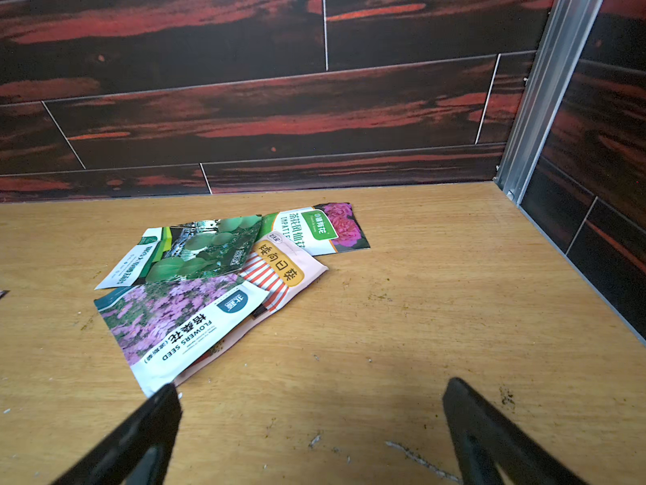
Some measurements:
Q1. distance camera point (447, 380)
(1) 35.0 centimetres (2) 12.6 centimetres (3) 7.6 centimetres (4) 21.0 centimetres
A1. 4

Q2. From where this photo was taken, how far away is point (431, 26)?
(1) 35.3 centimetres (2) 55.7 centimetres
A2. 1

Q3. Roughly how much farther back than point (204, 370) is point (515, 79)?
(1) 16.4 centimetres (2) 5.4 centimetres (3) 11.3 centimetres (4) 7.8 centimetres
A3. 1

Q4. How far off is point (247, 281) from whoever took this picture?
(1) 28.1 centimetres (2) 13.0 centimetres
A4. 1

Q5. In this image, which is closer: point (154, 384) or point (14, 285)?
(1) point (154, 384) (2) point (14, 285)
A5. 1

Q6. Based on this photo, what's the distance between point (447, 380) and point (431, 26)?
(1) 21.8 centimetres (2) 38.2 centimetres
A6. 2

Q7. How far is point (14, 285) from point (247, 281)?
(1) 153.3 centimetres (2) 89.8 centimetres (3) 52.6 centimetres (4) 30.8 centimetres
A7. 4

